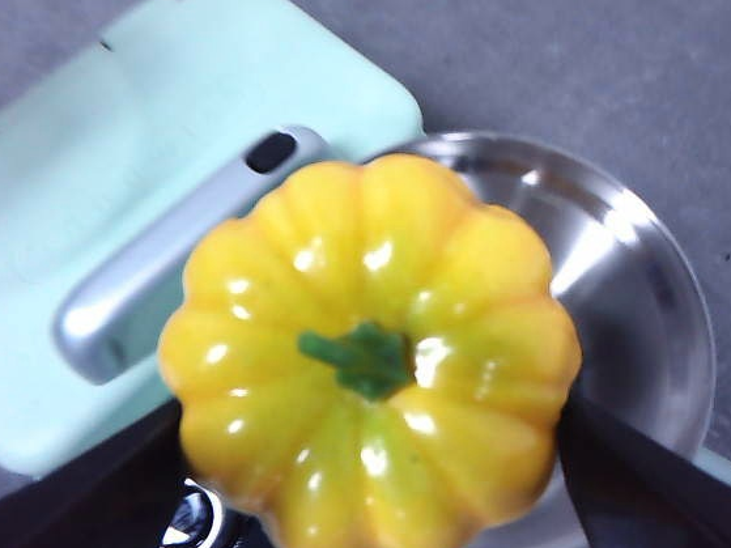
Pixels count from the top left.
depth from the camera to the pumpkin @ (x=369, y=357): 10.0cm
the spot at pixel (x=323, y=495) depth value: 9.8cm
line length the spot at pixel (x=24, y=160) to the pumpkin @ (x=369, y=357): 27.3cm
